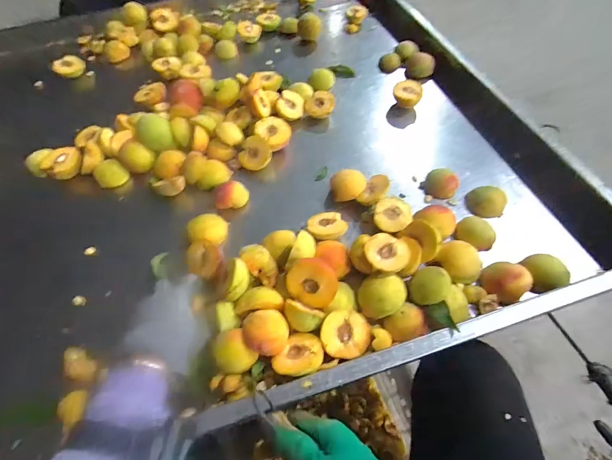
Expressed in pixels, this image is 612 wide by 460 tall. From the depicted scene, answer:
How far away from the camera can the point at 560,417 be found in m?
0.763

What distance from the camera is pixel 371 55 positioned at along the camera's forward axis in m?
0.821

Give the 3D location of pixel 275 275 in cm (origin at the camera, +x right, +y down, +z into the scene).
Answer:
(-4.3, 6.3, 44.6)

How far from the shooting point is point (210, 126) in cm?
62.3

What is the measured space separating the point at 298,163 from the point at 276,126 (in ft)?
0.270

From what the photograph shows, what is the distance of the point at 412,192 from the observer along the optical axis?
0.570 meters

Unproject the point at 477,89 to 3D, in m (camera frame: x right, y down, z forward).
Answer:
(0.358, -0.294, 0.675)

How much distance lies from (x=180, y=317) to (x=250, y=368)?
0.105m

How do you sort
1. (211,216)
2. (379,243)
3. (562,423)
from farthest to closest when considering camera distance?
(562,423), (211,216), (379,243)

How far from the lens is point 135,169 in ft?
2.033

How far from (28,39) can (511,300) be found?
4.526 ft

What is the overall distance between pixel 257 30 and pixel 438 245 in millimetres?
729

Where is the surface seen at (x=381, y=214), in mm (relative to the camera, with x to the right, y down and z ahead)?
(119, -24, 508)

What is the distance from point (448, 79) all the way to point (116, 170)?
734 mm

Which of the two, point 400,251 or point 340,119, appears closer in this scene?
point 400,251

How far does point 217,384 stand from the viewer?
0.384 metres

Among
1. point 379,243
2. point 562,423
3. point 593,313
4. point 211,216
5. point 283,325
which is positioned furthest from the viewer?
point 593,313

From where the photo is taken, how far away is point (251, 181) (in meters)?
0.630

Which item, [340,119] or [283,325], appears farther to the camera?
[340,119]

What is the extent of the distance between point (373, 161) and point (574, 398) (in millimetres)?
718

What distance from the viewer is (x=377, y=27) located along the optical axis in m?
0.921

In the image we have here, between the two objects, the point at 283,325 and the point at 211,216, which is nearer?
the point at 283,325

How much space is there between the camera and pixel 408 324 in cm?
42.4
